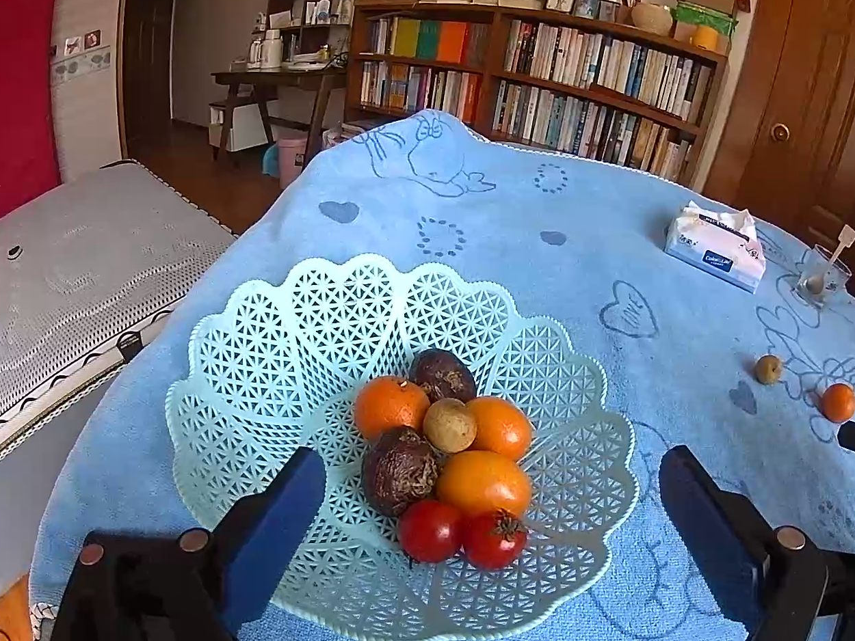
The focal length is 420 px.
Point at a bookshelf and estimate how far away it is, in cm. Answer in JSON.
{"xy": [535, 70], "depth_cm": 133.1}
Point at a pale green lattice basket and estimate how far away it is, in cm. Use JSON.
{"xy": [274, 359], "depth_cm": 20.7}
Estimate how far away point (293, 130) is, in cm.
240.9
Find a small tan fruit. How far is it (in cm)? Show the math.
Location: (449, 426)
Edge pixels: (432, 404), (467, 448)
Apparent size = √((467 - 432)² + (448 - 404)²) = 56 px
True size ≈ 2.6 cm
Distance from the camera = focal length · true size / apparent size = 420 · 2.6 / 56 = 19.5 cm
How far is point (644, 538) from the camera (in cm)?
19.9
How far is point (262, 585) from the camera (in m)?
0.067
